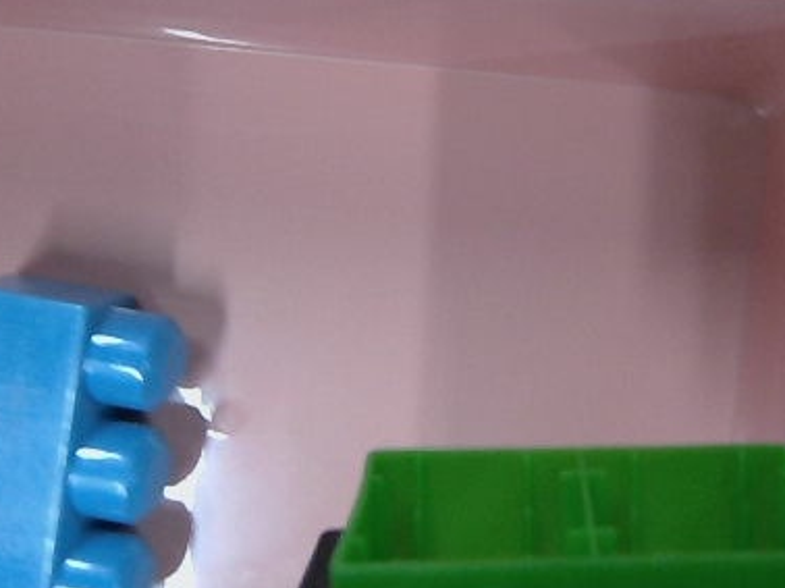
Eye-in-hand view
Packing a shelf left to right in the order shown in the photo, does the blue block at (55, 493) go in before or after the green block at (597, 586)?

before

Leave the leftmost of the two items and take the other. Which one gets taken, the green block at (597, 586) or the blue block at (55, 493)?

the green block

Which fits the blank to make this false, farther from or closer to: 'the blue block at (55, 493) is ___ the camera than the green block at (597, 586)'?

closer to

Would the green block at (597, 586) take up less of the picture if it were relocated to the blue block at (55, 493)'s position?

yes

